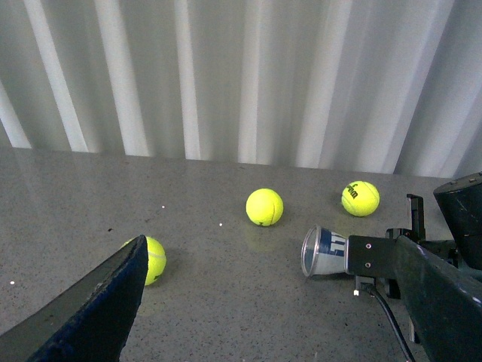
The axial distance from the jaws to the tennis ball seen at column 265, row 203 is 35.9 cm.
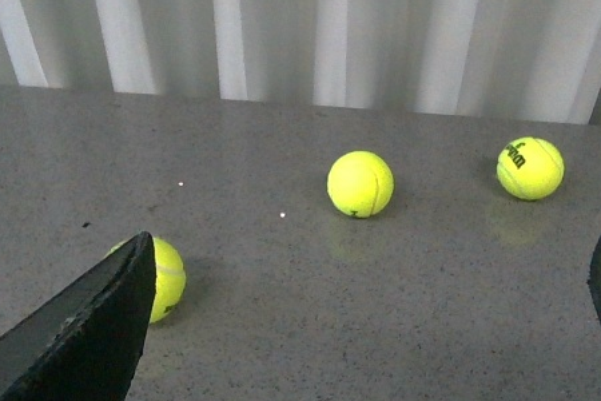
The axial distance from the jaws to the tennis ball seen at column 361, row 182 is 35.5 cm.
